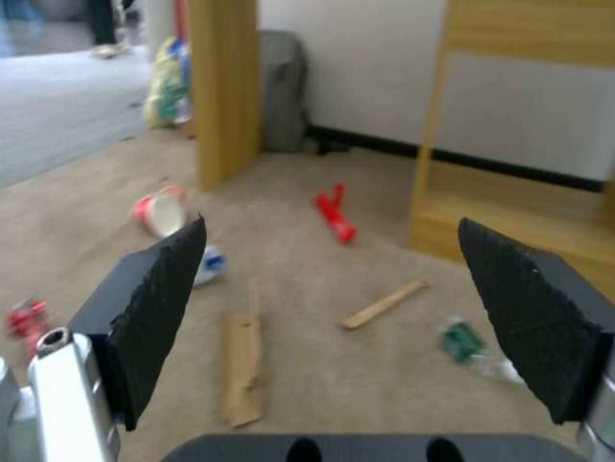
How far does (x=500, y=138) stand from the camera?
1.25 metres

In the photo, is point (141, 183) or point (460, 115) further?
point (460, 115)

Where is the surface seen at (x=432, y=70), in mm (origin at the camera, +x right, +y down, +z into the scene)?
(515, -500, 1270)

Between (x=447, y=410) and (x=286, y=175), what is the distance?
2.718ft

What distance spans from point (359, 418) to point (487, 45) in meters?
0.60

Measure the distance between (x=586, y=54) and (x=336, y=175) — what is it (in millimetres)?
751

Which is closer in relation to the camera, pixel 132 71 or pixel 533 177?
pixel 533 177

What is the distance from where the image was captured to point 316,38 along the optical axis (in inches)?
54.55

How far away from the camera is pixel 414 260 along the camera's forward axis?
0.82m

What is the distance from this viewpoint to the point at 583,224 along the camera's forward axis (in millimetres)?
811

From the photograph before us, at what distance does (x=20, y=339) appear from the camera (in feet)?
1.89

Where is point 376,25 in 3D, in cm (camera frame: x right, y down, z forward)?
(28.9, -64.7, 129.0)

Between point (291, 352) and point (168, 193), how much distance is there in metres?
0.49

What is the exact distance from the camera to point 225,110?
1.07m

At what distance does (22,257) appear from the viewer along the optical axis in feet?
2.44

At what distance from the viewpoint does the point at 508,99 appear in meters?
1.20

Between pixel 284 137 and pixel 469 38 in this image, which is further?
pixel 284 137

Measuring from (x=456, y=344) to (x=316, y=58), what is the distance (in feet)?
3.76

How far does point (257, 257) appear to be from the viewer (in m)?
0.80

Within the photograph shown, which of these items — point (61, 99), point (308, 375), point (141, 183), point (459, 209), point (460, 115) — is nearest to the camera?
point (308, 375)

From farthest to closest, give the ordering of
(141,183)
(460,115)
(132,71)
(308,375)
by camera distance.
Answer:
(132,71) → (460,115) → (141,183) → (308,375)

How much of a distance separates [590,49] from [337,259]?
1.969ft

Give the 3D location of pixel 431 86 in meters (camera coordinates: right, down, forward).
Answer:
(0.519, -0.455, 1.288)
